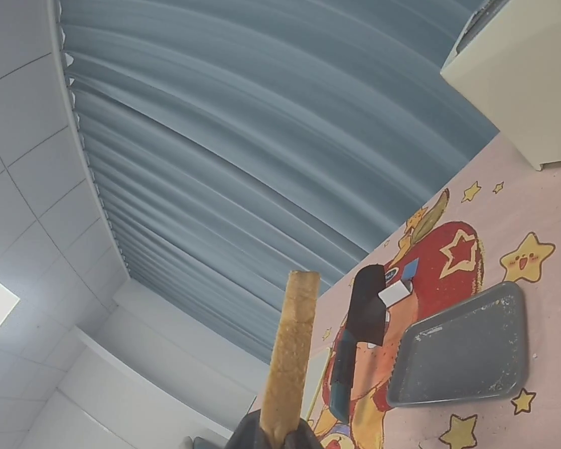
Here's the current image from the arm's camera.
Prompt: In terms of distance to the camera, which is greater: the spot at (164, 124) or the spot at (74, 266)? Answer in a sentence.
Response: Between the spot at (164, 124) and the spot at (74, 266), the object deeper in the scene is the spot at (74, 266).

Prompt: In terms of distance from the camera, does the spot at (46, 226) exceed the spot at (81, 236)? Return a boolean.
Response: False

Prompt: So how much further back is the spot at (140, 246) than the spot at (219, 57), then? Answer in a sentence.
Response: The depth of the spot at (140, 246) exceeds that of the spot at (219, 57) by 1.73 m.

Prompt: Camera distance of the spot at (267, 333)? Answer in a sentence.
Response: The spot at (267, 333) appears at a camera distance of 2.74 m.

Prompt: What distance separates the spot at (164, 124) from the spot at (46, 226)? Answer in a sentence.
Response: The distance from the spot at (164, 124) to the spot at (46, 226) is 1.64 m.

